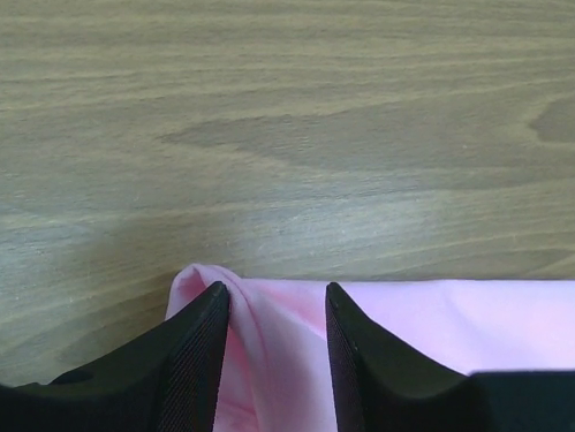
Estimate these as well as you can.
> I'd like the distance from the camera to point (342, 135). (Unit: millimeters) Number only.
203
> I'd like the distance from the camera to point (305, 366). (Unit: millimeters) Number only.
158
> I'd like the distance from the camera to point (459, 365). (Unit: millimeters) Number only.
195
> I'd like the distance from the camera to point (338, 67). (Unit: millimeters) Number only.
206
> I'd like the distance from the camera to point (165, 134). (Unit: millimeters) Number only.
178
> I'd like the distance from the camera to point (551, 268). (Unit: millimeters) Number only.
236
